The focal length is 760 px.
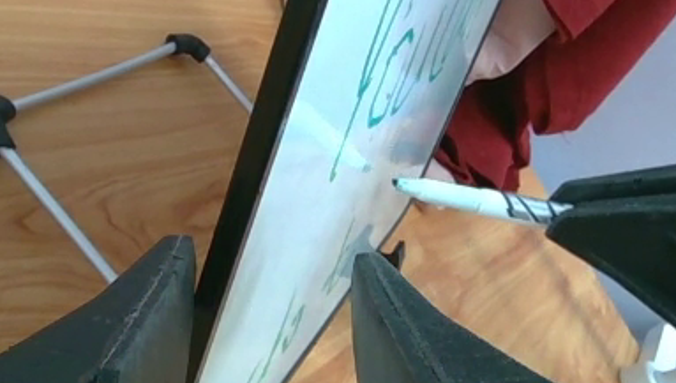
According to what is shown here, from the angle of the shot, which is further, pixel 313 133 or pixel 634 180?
pixel 634 180

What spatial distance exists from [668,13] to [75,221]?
1.271ft

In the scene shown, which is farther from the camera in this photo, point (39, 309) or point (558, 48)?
point (558, 48)

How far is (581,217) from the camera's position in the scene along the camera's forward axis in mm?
256

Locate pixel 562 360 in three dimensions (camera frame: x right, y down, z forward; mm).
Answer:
(170, 129, 602)

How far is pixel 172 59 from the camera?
0.379 m

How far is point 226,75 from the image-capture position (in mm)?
408

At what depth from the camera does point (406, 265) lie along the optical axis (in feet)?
1.556

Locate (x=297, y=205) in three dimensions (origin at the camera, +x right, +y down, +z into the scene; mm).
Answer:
(-9, 3, 166)

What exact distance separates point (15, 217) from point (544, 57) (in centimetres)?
36.9

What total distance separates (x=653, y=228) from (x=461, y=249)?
0.302 meters

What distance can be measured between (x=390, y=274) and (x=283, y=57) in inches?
1.55

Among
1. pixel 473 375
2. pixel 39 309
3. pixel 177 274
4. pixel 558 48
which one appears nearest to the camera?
pixel 473 375

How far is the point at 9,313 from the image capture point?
23.6 centimetres

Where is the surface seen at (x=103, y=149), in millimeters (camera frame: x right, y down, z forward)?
(-97, -17, 307)

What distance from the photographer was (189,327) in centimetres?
13.8

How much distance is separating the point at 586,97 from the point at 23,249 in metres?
0.383

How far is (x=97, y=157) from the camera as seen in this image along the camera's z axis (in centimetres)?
30.2

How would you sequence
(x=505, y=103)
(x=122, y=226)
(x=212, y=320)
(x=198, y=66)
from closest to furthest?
(x=212, y=320), (x=122, y=226), (x=198, y=66), (x=505, y=103)

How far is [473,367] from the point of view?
8.8cm

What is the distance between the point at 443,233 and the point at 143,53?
0.865 feet

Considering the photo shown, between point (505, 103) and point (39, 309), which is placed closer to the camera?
point (39, 309)

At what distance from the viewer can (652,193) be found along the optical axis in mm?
262
